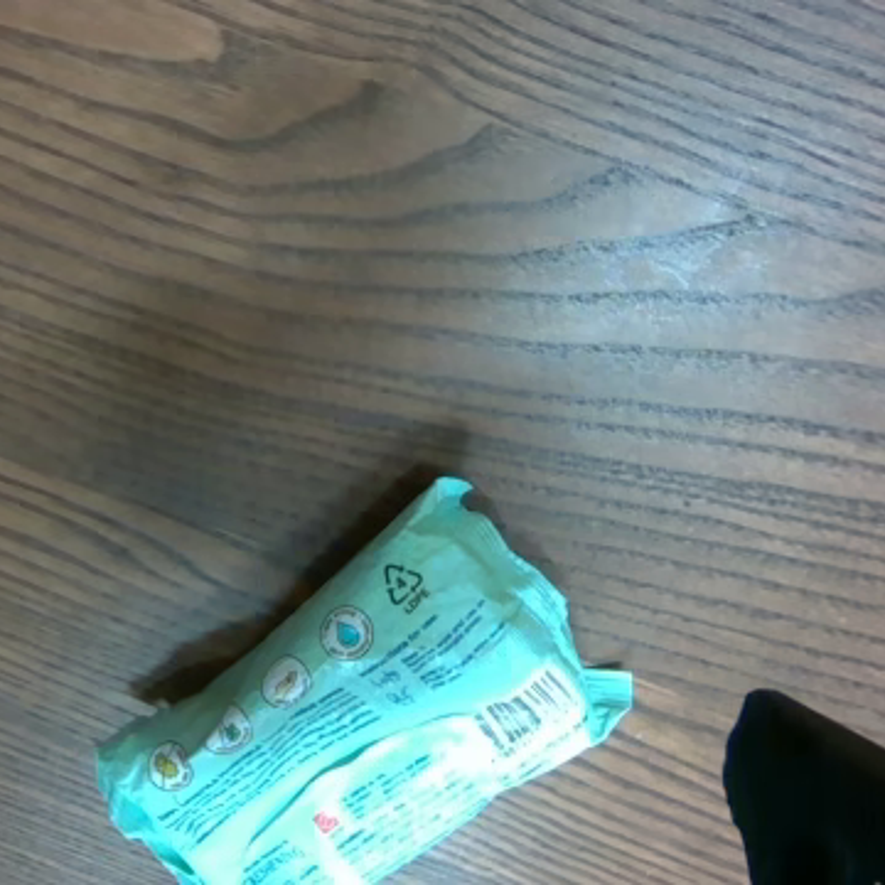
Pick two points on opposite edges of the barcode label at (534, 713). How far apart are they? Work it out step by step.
Physical size ≈ 2.3 cm
Edge pixels: (492, 739), (570, 692)
Apparent size = sqrt((570 - 492)^2 + (739 - 692)^2) = 91 px
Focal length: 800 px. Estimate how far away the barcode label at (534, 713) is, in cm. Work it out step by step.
Distance from the camera = focal length * physical size / apparent size = 800 * 2.3 / 91 = 20.2 cm
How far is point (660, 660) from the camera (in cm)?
21.2
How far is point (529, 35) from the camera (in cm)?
18.5
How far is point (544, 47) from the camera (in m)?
0.18
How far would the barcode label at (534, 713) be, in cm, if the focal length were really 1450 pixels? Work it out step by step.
Distance from the camera = focal length * physical size / apparent size = 1450 * 2.3 / 91 = 36.6 cm
